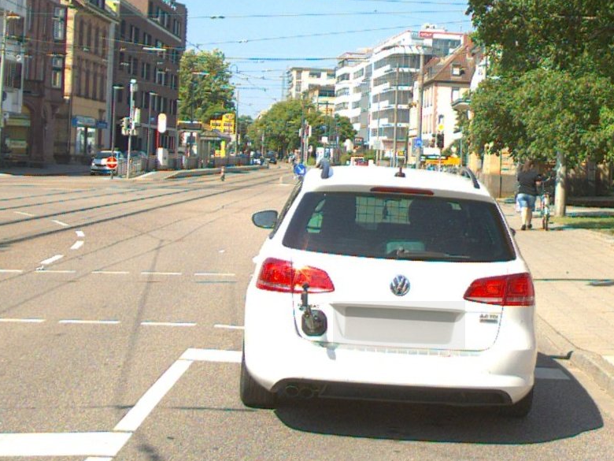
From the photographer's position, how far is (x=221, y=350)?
9875mm

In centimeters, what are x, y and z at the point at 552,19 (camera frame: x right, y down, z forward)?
(545, -445, 2769)

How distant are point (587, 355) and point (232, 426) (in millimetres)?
4208

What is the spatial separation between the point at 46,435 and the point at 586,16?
2330cm

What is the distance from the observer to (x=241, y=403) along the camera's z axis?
8.23m

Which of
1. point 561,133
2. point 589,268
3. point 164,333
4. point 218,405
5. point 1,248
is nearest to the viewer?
point 218,405

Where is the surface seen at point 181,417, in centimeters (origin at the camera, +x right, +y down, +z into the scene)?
(-71, 101, 741)

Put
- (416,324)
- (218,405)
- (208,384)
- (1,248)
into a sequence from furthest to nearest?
1. (1,248)
2. (208,384)
3. (218,405)
4. (416,324)

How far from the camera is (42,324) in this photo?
36.9ft

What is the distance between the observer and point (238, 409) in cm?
769

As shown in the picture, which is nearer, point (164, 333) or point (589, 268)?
point (164, 333)

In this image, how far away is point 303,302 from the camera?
6.69 meters

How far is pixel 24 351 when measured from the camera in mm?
9896

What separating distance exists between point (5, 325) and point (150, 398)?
11.9 feet

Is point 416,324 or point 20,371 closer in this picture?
point 416,324

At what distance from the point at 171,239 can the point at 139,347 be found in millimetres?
12915

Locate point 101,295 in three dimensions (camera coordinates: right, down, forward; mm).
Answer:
(-2128, 635, 13449)

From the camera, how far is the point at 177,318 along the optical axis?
11784mm

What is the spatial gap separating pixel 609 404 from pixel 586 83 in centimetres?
2976

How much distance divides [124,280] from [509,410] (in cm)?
891

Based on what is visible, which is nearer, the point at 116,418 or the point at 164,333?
the point at 116,418

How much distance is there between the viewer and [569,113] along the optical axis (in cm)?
3776

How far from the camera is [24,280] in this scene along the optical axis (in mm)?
14980
